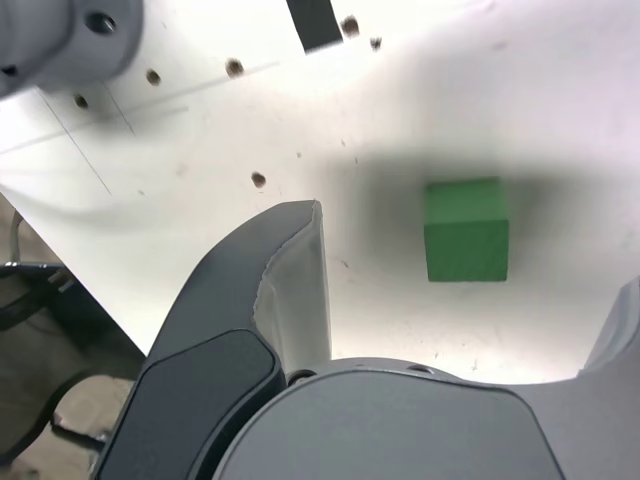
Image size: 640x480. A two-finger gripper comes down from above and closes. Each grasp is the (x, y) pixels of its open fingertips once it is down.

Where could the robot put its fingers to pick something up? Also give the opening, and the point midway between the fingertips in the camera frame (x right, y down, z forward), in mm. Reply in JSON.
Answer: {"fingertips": [[405, 222], [524, 215]], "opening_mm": 60, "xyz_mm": [78, -11, 209]}

